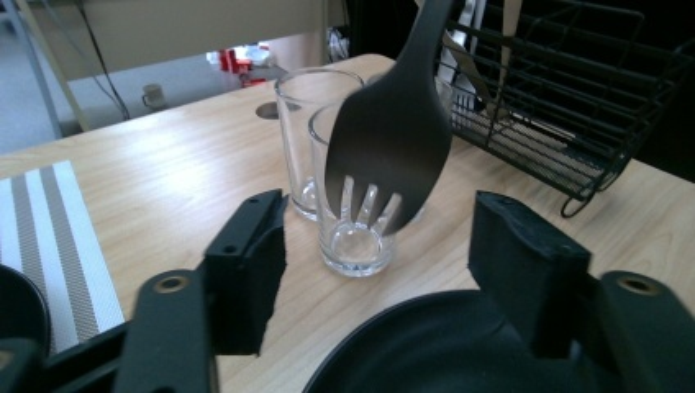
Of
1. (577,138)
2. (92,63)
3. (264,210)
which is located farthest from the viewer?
(92,63)

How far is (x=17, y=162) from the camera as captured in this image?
0.356m

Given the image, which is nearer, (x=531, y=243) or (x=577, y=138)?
(x=531, y=243)

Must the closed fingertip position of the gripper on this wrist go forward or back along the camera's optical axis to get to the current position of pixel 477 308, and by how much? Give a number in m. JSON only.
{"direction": "forward", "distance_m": 0.090}

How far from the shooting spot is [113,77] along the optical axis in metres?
2.102

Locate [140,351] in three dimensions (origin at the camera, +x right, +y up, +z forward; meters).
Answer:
(-0.031, -0.023, 0.053)

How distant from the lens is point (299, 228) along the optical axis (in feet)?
0.968

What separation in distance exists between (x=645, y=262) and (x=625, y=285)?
0.926ft

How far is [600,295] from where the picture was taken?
0.212 ft

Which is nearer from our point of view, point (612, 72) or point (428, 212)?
point (612, 72)

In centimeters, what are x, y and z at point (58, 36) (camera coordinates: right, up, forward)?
(-97.8, 54.2, 119.7)

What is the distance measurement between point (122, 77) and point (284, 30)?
3.656ft

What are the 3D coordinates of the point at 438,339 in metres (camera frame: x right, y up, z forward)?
(0.051, -0.081, 0.199)

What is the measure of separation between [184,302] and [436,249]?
0.242 m

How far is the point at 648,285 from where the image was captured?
6.5 centimetres

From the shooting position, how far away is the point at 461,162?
0.372 metres

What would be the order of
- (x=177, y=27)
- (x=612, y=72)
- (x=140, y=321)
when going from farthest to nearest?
(x=177, y=27) > (x=612, y=72) > (x=140, y=321)

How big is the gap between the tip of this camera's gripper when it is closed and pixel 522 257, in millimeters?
46

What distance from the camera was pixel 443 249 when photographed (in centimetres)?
28.2

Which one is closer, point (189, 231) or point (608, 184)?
point (189, 231)

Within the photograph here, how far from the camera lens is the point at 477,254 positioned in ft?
0.337

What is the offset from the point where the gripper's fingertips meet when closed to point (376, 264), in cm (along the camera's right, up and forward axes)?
(1.2, -4.1, 14.2)

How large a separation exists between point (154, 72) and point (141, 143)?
2145 mm

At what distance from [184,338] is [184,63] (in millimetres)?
2639

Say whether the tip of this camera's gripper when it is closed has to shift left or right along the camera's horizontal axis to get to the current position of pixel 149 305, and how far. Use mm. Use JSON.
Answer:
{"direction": "left", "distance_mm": 44}

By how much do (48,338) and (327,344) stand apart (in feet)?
0.502

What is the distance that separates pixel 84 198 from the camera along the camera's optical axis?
0.316m
